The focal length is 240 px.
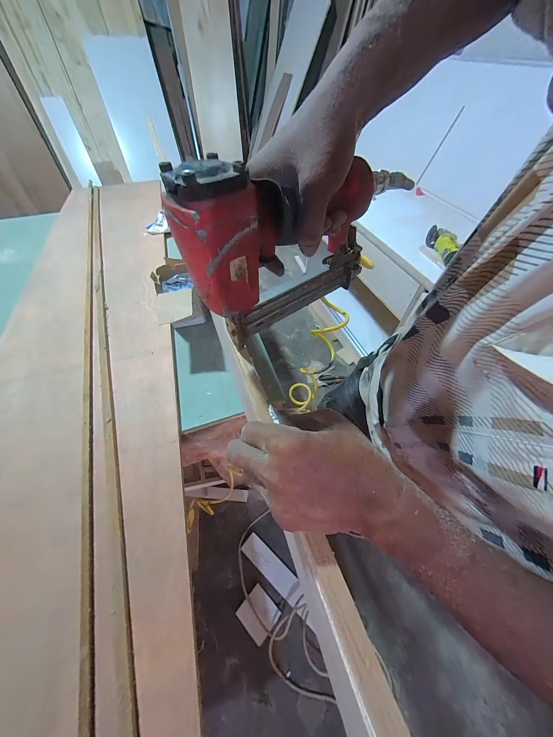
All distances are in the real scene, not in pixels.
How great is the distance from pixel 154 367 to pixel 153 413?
5.18 inches

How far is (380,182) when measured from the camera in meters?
0.268

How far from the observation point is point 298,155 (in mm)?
185

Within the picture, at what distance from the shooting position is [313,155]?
0.593 ft

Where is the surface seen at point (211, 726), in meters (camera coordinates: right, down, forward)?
(-0.220, 1.212, 0.827)

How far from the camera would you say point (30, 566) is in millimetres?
420

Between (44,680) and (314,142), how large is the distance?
2.232 ft

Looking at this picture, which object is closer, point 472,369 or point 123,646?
point 472,369

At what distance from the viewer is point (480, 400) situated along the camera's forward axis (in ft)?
0.730

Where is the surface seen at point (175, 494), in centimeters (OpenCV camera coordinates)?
(-18.5, 23.1, 44.7)

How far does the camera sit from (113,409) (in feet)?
1.732

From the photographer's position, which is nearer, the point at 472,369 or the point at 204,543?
the point at 472,369

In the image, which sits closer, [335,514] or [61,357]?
[335,514]

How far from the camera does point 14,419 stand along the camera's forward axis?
54.8 centimetres

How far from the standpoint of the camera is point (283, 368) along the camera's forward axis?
1.626 meters

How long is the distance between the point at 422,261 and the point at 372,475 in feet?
3.732

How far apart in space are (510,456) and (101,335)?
32.54 inches

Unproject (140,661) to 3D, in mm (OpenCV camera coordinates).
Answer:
(-177, 382, 319)

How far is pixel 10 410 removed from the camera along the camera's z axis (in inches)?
21.73

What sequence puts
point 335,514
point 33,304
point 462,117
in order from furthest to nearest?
point 462,117 > point 33,304 > point 335,514

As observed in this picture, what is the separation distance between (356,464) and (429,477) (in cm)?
21.4

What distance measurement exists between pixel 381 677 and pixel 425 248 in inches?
51.78

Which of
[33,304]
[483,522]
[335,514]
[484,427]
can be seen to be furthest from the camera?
[33,304]
